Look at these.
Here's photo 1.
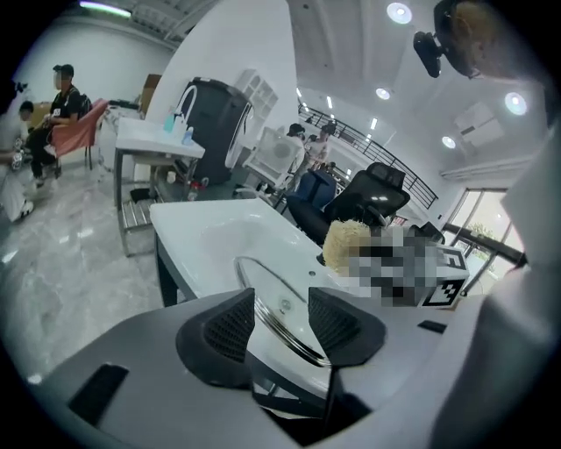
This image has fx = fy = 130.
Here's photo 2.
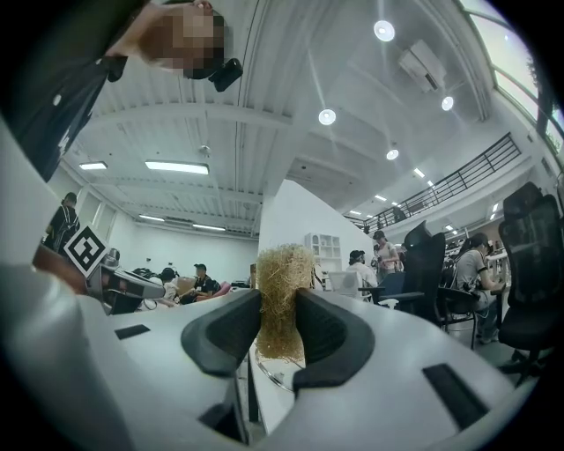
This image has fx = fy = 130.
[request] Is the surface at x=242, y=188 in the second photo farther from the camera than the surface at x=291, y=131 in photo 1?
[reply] yes
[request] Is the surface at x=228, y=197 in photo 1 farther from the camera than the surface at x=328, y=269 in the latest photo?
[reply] no
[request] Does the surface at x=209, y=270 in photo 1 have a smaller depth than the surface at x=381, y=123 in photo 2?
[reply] yes
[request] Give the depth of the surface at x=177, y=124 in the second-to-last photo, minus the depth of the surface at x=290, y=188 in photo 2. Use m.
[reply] -3.312 m
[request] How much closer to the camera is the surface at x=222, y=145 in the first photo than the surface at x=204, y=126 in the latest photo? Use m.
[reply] 0.282 m
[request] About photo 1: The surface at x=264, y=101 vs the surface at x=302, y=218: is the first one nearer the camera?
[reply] no
